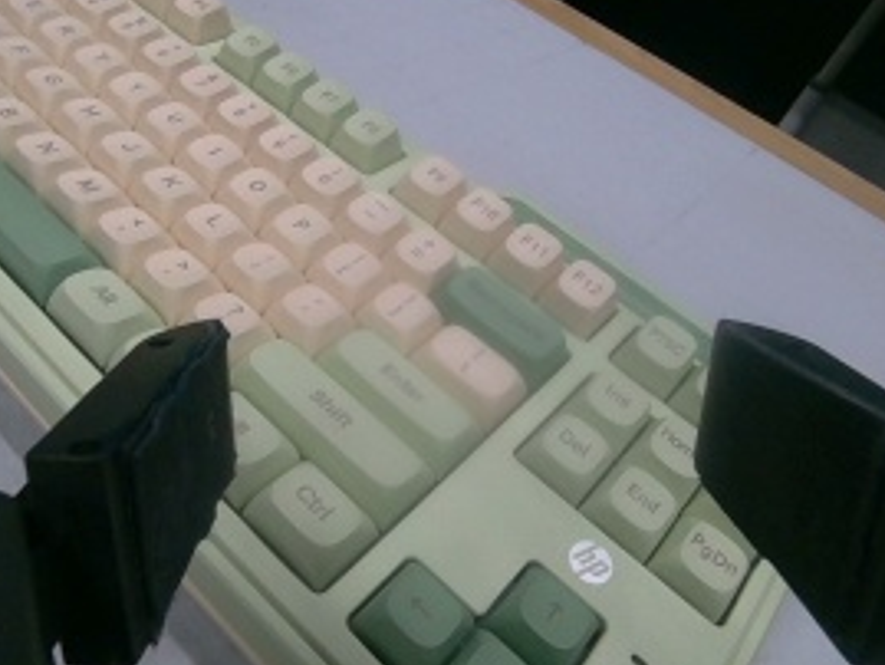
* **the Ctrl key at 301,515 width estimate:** 2.2 cm.
